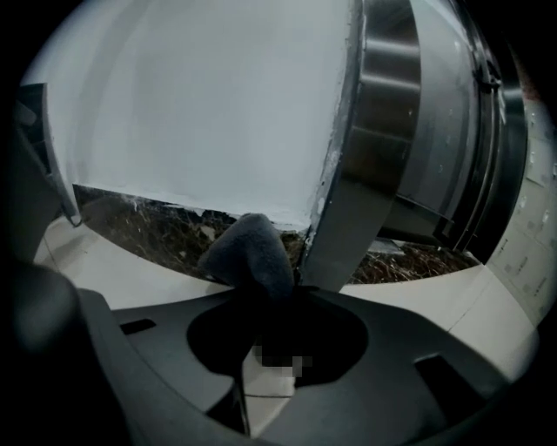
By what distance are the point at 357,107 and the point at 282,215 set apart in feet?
0.43

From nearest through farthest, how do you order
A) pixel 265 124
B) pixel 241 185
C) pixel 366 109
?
1. pixel 366 109
2. pixel 265 124
3. pixel 241 185

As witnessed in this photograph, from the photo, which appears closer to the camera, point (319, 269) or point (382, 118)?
point (382, 118)

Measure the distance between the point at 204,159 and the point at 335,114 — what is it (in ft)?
0.49

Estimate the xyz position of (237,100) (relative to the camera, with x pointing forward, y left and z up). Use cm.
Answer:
(10.3, 4.2, 12.0)

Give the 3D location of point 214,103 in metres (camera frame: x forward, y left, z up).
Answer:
(0.103, 0.067, 0.121)

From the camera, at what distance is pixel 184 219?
0.15m

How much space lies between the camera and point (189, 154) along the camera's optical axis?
0.13 meters

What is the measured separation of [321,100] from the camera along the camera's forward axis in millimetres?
102

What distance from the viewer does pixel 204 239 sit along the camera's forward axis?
159mm

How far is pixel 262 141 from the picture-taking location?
0.12 meters

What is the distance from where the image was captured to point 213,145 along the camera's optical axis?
0.12 m

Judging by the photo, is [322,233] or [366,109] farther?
[322,233]

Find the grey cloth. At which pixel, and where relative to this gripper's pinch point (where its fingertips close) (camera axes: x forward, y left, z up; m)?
[251, 253], offset (-0.011, 0.014, 0.027)

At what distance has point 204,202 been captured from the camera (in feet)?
0.48

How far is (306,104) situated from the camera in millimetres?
105

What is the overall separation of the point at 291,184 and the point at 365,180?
0.254 feet
